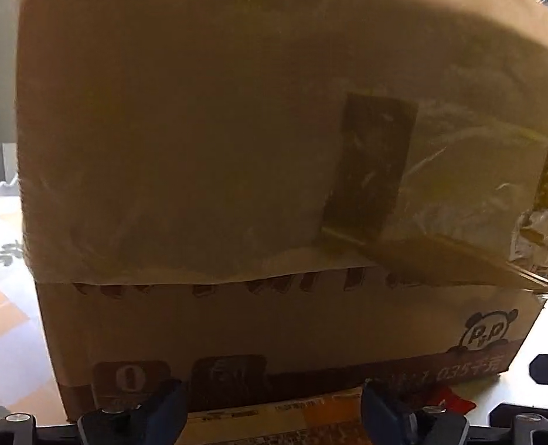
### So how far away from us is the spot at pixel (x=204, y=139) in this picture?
Relative to the camera, the spot at pixel (x=204, y=139) sits at a depth of 13.6 centimeters.

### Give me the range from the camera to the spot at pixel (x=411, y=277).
The z-distance from the camera to the spot at pixel (x=411, y=277) is 18.7 centimeters.

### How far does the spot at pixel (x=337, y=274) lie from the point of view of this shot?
The spot at pixel (x=337, y=274) appears at a camera distance of 18.0 centimeters.

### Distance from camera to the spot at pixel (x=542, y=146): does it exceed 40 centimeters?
No.

